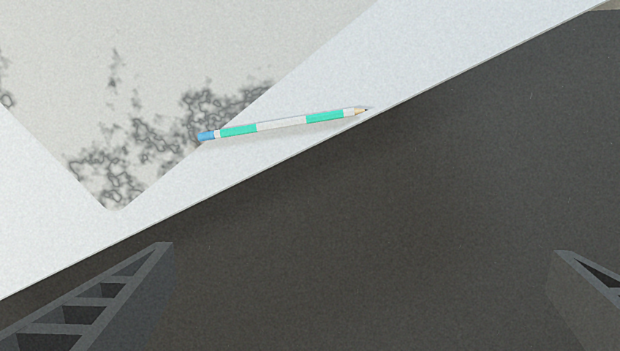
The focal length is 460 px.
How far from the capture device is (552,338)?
147.5 centimetres

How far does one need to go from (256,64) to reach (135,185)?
0.505 feet

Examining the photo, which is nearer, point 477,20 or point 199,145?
point 477,20

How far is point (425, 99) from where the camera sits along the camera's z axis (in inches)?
49.07

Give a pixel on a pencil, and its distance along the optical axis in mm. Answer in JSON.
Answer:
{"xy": [279, 123], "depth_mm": 388}

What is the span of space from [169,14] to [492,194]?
1.163 m

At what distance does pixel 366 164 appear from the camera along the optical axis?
1305 millimetres

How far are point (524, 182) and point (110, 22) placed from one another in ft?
4.022

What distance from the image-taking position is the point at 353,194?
1333 mm

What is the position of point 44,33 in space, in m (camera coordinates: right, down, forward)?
(-0.215, -0.115, 0.375)

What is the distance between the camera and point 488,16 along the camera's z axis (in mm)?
367

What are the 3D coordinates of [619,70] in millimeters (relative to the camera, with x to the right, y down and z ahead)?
(814, -276, 1216)

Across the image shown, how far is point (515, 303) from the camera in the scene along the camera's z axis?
1436 mm

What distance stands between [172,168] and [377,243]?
1045mm

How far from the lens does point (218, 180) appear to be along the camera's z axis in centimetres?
41.2

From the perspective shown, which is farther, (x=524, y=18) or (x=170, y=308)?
(x=170, y=308)

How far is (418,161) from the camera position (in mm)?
1300

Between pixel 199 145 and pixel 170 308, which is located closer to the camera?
pixel 199 145
